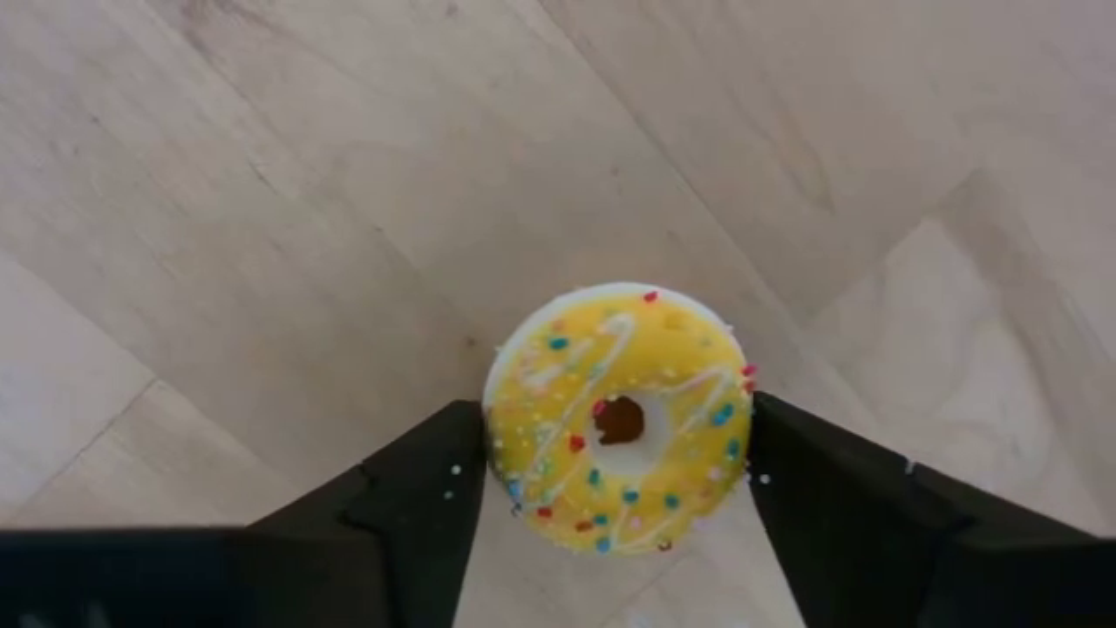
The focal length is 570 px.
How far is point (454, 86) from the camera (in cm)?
9.6
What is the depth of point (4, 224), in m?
0.092
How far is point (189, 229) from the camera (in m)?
0.095
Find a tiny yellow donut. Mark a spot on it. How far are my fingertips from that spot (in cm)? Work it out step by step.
Where the fingertips would meet: pixel (614, 413), depth: about 10.9 cm
Tiny yellow donut: pixel (618, 386), depth: about 9.0 cm
Ahead = object depth - fingertip depth = 9.0 - 10.9 = -1.9 cm
Right of the fingertips: about -0.1 cm
Down from the fingertips: about -0.7 cm
Straight-line distance = sqrt(ahead^2 + right^2 + down^2) = sqrt((-1.9)^2 + (-0.1)^2 + (-0.7)^2) = 2.0 cm
